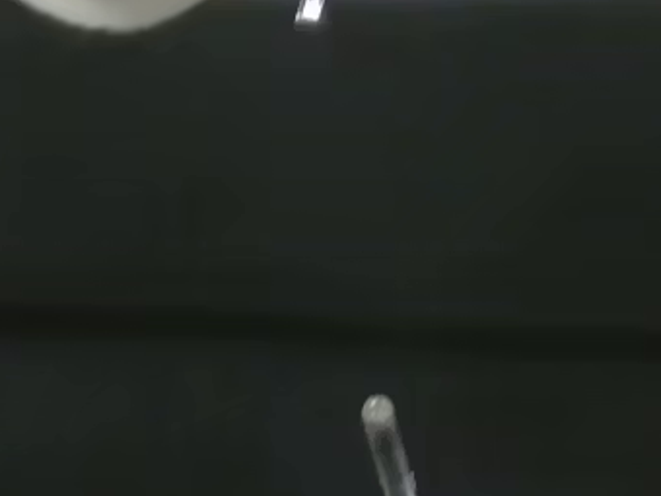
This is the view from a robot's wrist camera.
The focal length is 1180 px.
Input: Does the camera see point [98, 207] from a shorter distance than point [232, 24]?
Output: Yes
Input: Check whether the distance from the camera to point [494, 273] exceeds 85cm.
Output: No
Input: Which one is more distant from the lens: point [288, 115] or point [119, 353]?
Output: Point [288, 115]
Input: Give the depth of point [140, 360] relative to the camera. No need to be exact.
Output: 65cm
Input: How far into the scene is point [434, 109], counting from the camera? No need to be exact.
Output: 78cm
